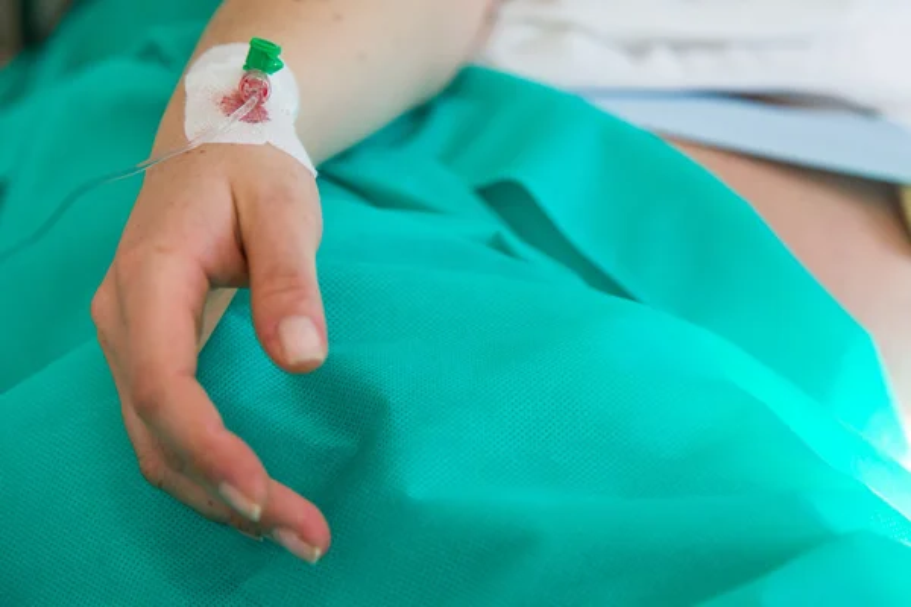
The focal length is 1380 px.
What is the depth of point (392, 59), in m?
0.659
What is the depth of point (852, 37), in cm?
74.1
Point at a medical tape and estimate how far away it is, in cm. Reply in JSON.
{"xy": [230, 96], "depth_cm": 54.4}
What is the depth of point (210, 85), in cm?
55.7
